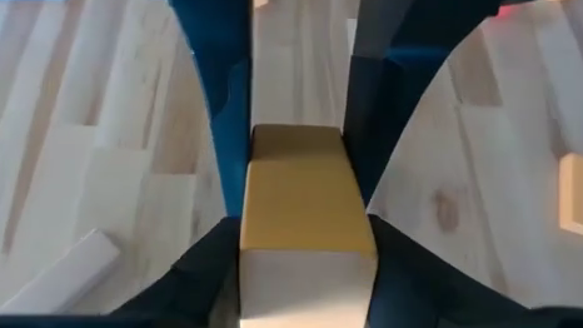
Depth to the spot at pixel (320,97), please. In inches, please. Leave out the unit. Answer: 14.4
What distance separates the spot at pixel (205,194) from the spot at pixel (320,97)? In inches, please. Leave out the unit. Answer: 5.3
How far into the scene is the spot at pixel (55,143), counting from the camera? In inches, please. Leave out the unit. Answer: 13.0
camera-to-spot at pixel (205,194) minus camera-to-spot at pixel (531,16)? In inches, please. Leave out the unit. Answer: -4.1
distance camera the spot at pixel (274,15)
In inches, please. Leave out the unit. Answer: 16.0
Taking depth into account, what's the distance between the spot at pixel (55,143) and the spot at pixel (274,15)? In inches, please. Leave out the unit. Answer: 9.4
